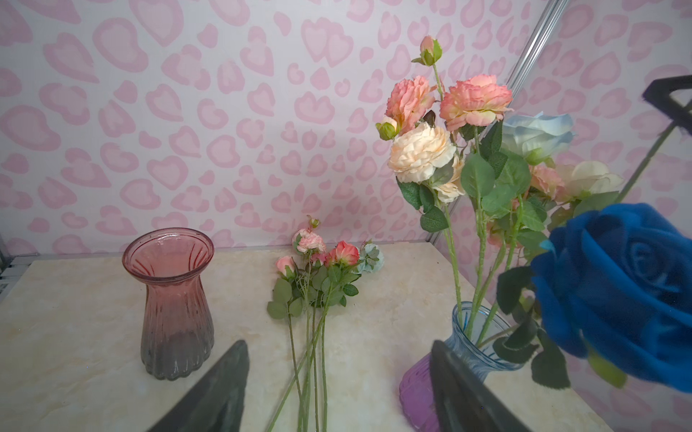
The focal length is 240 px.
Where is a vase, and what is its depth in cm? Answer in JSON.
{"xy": [167, 258], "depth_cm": 34.0}
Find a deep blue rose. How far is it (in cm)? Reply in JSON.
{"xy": [613, 279], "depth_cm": 8.7}
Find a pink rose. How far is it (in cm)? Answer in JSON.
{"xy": [477, 101], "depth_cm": 26.3}
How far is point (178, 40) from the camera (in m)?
0.430
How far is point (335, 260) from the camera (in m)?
0.648
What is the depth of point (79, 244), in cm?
53.2
